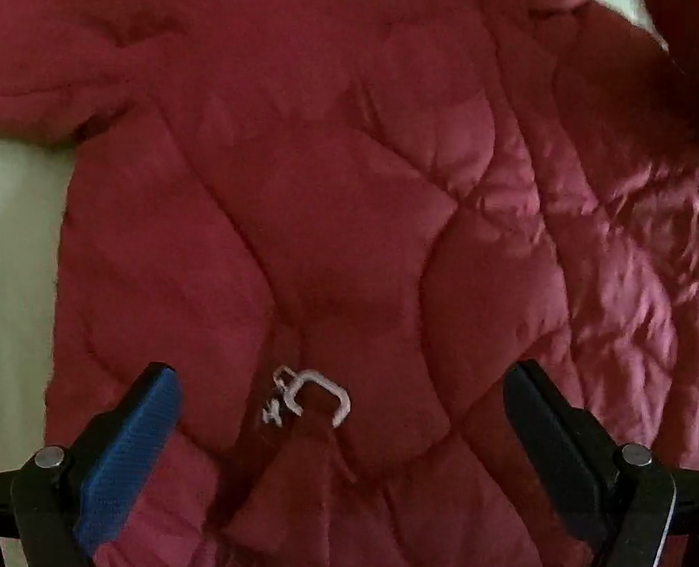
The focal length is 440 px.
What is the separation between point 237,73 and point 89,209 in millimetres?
103

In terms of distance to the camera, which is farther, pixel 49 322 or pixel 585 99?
pixel 585 99

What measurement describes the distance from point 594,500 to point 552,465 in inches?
0.70

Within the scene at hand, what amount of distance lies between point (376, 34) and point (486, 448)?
23.9 centimetres

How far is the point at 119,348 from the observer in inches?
6.55

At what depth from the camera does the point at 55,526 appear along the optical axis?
0.176 ft

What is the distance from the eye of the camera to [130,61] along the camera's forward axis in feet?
0.669

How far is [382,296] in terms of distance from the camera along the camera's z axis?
0.202m

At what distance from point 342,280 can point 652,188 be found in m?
0.239

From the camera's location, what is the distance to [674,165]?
268 millimetres

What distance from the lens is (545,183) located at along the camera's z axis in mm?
252

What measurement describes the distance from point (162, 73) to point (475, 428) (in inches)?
9.38

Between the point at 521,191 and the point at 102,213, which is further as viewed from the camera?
the point at 521,191

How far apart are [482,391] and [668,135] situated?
0.263 m

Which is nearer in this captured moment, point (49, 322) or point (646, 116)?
point (49, 322)

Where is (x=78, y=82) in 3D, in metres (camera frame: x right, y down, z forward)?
(-0.155, -0.110, 0.201)

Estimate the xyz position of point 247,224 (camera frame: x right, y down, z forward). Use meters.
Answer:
(-0.045, -0.026, 0.194)

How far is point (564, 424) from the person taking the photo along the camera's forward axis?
8.4 centimetres

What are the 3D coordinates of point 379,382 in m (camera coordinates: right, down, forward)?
(0.013, 0.043, 0.191)

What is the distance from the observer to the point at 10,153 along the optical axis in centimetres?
20.8

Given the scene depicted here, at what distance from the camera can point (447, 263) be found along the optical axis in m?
0.216
